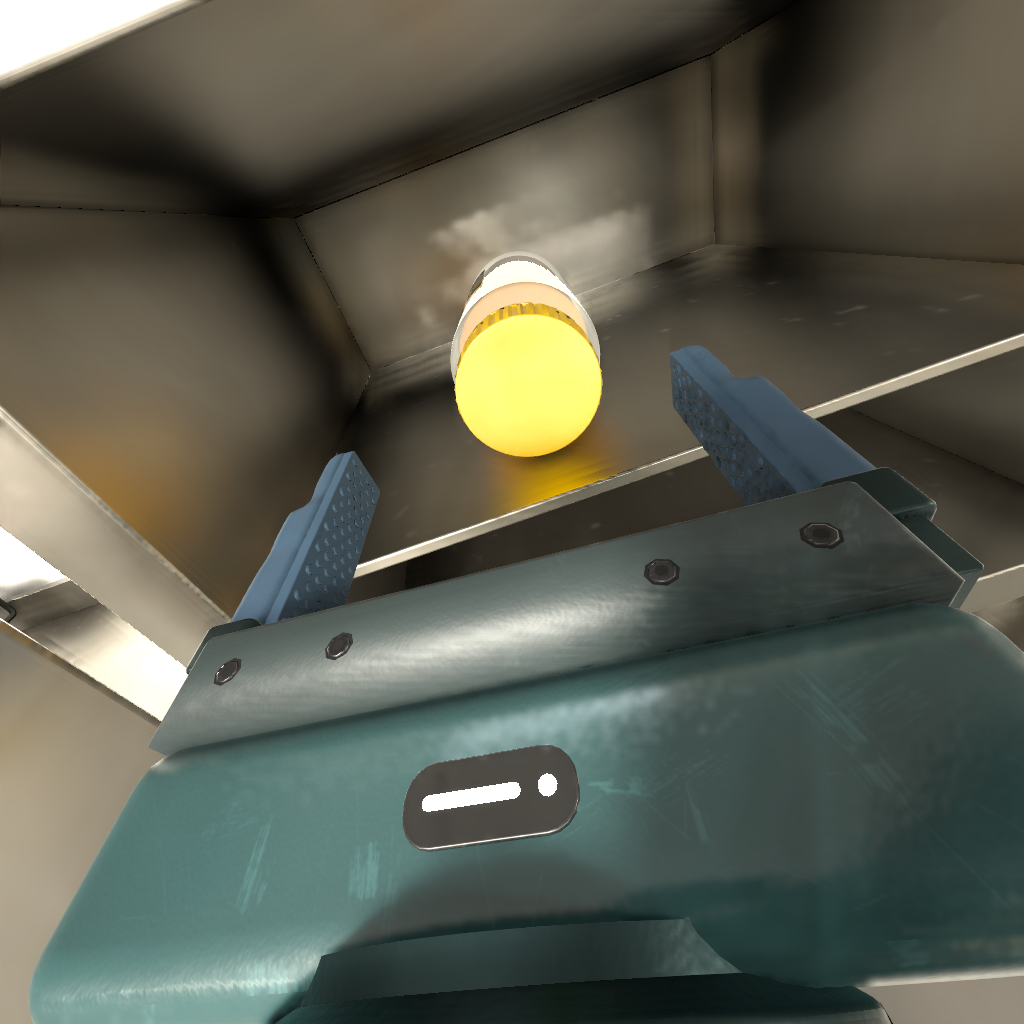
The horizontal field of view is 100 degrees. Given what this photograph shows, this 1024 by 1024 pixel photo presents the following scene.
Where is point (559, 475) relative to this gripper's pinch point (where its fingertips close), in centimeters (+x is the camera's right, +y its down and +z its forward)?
(2.5, 1.1, 6.9)

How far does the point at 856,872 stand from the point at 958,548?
54 mm

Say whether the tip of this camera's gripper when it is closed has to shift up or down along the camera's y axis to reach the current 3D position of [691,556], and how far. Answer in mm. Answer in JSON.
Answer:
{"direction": "down", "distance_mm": 36}

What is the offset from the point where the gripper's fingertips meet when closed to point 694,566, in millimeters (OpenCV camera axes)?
(26, 37, -92)

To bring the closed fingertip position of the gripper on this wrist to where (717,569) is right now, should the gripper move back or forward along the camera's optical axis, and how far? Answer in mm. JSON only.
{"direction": "back", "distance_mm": 93}

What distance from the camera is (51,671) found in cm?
12.2

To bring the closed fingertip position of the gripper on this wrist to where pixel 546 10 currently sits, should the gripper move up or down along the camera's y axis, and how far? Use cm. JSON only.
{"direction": "up", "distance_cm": 15.9}

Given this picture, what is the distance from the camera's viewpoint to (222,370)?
0.766 feet

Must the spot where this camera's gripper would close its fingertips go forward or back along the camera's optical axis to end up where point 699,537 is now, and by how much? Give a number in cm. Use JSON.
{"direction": "back", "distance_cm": 8.8}

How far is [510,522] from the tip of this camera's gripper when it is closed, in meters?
0.07

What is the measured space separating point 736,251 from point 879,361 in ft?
1.06

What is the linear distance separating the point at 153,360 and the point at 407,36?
0.522 ft

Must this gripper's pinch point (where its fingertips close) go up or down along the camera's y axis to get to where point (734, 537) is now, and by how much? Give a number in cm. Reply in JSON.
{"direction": "down", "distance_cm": 3.3}

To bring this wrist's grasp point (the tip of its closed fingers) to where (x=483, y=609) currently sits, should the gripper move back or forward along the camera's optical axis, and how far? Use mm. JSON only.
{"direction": "back", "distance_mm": 86}

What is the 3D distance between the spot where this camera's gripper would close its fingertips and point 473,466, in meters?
0.11

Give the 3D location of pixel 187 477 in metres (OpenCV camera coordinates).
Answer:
(-0.139, -0.015, 0.183)

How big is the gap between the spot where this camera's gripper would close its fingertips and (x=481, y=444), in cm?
12.8

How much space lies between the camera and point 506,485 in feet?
0.74

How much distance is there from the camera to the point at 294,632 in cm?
7.3

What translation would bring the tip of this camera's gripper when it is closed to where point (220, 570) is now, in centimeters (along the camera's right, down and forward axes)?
(-12.5, 5.5, 3.3)
